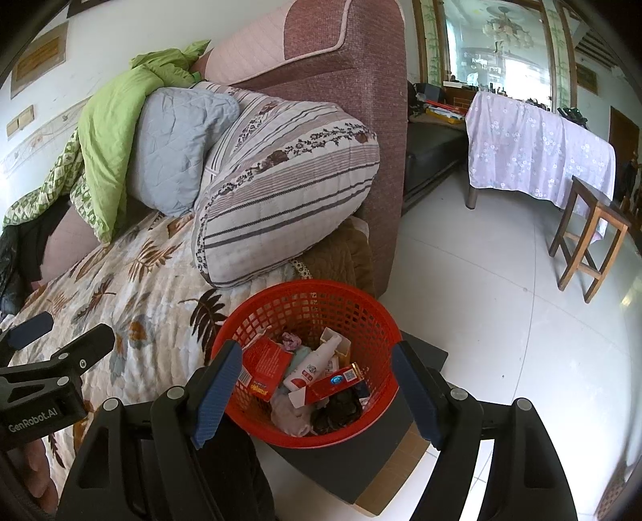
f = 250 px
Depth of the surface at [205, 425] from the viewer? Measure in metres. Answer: It's roughly 0.067 metres from the lens.
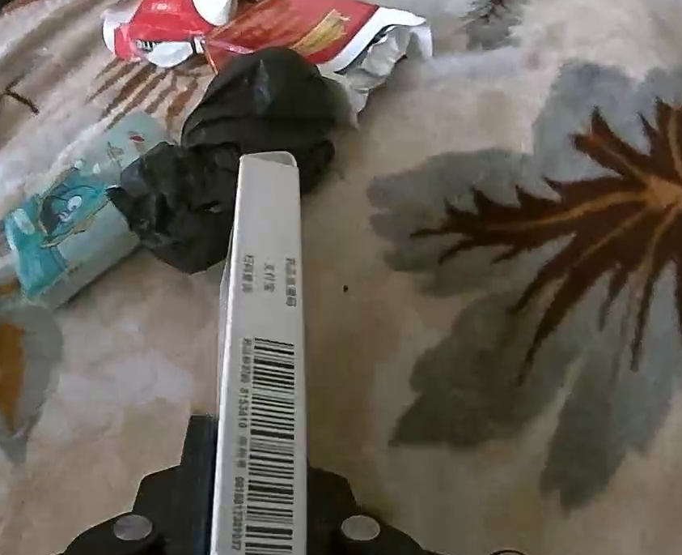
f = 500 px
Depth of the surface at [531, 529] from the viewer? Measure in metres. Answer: It's roughly 0.100 metres from the lens.
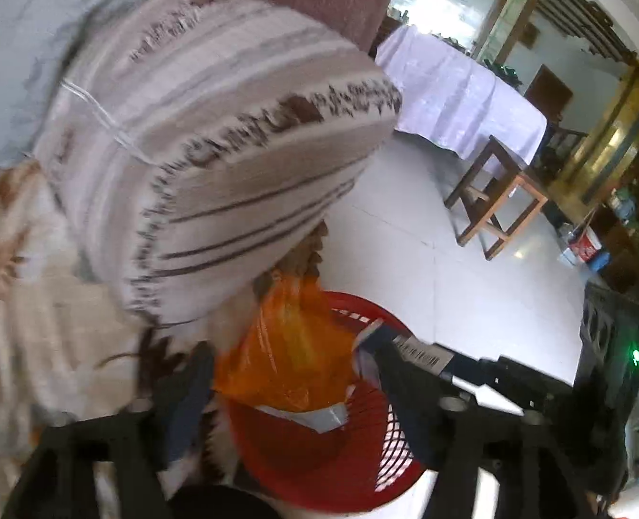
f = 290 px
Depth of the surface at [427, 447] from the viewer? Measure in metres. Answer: It's roughly 0.061 metres from the lens.
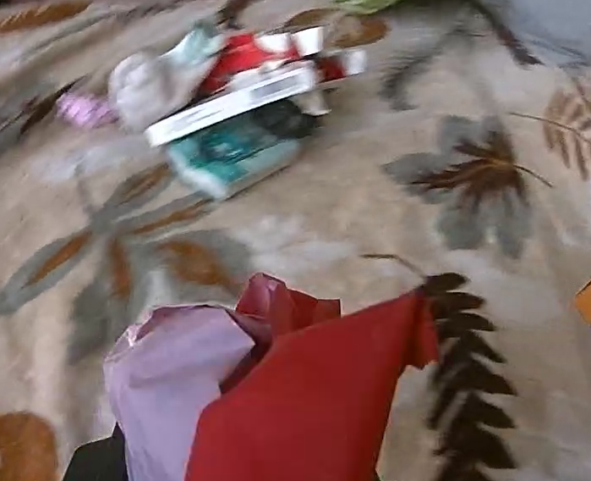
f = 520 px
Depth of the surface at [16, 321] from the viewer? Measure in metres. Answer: It's roughly 0.234 metres from the lens.
